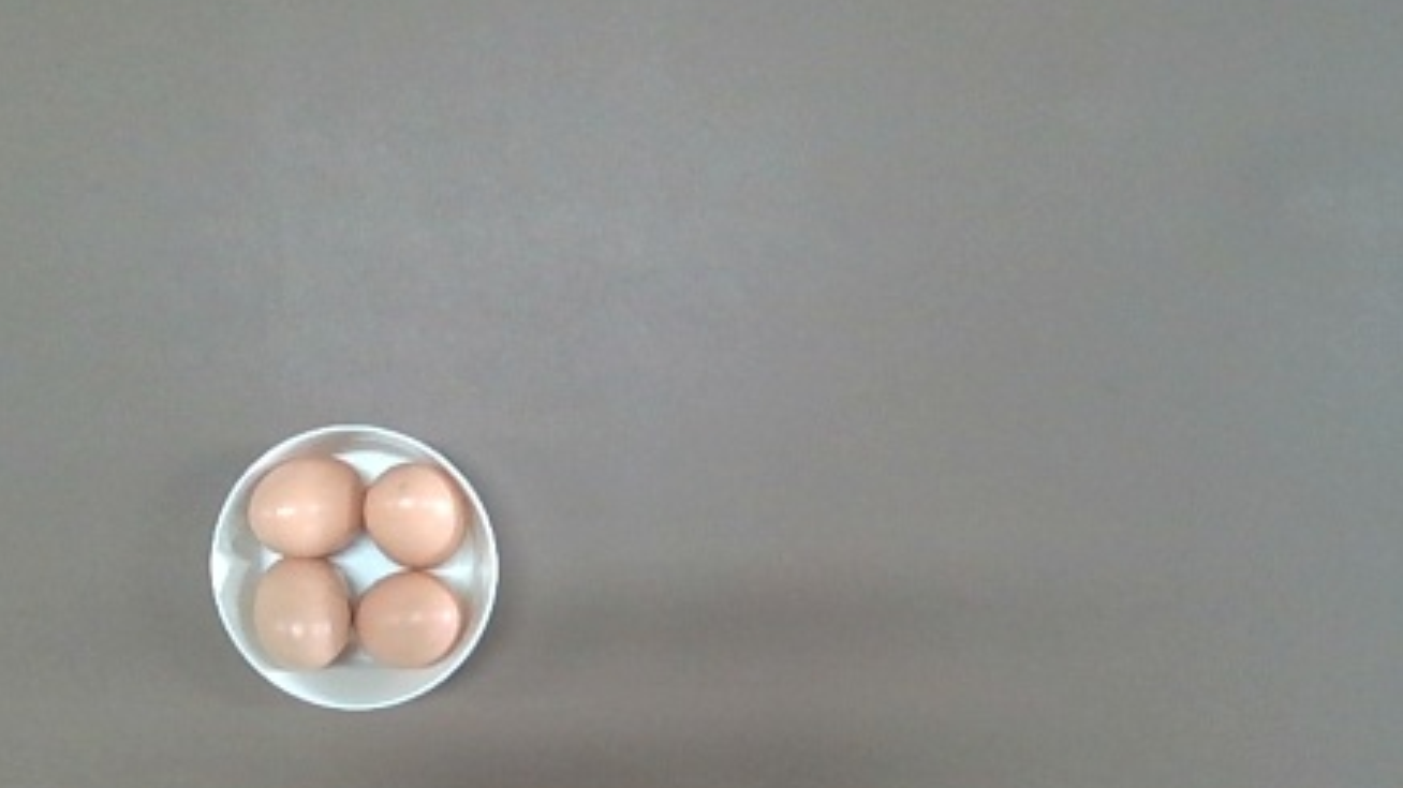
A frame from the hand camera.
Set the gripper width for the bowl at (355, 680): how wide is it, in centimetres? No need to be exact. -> 12 centimetres.
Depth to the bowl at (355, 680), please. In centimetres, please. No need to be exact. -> 53 centimetres.
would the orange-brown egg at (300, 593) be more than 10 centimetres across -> No.
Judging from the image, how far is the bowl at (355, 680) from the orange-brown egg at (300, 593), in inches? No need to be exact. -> 2 inches.
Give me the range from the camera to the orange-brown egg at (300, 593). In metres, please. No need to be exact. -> 0.52 metres.
